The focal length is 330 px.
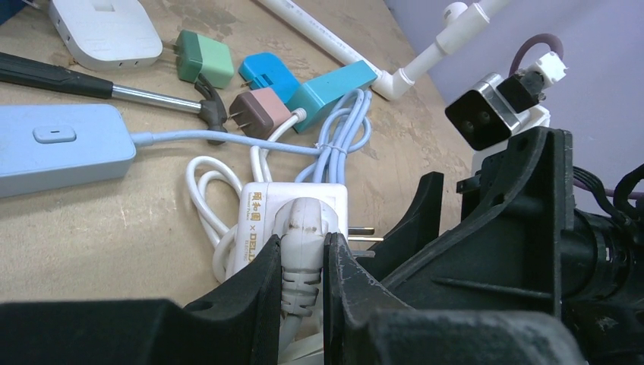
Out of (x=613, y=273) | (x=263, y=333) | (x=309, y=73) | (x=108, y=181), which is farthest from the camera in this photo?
(x=309, y=73)

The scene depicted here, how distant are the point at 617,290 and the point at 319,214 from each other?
177 mm

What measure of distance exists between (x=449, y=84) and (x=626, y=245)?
643mm

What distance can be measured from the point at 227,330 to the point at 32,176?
0.595ft

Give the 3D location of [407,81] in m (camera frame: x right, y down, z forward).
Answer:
(0.122, -0.157, 0.495)

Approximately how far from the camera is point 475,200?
0.721ft

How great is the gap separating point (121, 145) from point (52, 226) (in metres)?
0.06

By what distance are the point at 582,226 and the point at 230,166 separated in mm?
251

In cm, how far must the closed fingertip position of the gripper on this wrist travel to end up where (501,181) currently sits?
9.6

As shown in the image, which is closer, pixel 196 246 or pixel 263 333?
pixel 263 333

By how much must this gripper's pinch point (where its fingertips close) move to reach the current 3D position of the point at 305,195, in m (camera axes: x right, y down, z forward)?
(-0.003, -0.019, 0.018)

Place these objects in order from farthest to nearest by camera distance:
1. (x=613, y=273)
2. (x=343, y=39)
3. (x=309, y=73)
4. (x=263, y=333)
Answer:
(x=343, y=39) → (x=309, y=73) → (x=613, y=273) → (x=263, y=333)

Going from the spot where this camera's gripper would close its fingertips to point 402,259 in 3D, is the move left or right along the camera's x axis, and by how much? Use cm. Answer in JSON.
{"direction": "right", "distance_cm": 5.9}

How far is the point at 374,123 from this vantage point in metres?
0.47

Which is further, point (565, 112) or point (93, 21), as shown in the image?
point (565, 112)

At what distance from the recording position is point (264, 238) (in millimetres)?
161

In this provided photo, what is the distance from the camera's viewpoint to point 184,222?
0.764ft

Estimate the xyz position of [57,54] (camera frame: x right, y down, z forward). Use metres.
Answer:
(-0.192, -0.093, 0.230)

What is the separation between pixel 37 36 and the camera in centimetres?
23.1

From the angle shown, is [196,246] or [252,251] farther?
[196,246]

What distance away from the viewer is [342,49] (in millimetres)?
467

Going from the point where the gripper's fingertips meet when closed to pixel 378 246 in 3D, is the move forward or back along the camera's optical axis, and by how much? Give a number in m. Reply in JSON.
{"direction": "forward", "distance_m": 0.074}

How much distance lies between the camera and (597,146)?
1.873 ft

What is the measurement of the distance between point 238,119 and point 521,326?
0.984 feet

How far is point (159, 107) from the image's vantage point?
264mm

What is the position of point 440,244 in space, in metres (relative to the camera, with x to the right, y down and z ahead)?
(0.050, 0.026, 0.145)

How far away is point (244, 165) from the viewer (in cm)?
29.1
